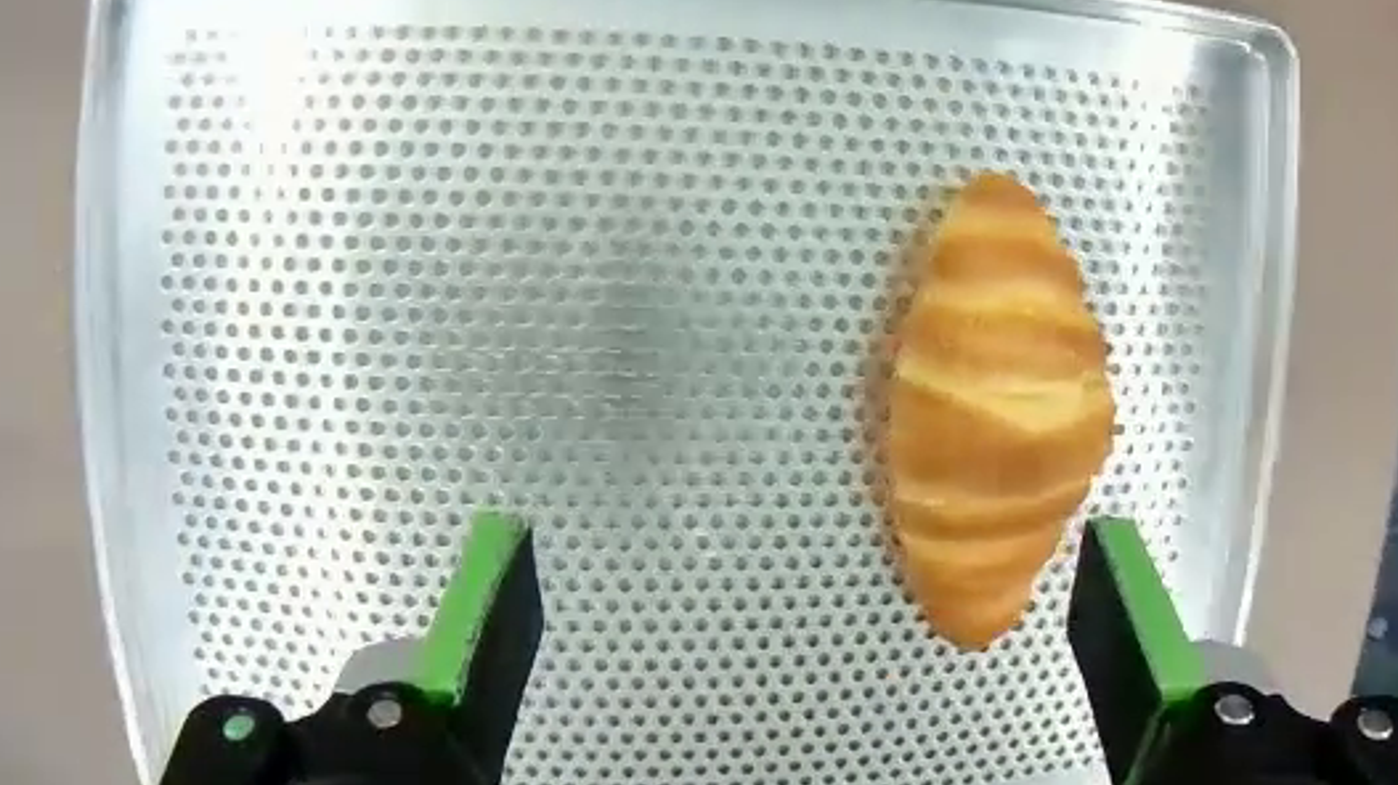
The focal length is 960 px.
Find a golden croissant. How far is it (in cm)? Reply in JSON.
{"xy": [998, 404], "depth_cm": 25.4}
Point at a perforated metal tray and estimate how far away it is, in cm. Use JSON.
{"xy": [351, 277], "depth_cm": 26.6}
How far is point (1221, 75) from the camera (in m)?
0.313
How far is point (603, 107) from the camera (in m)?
0.277
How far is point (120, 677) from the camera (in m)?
0.247
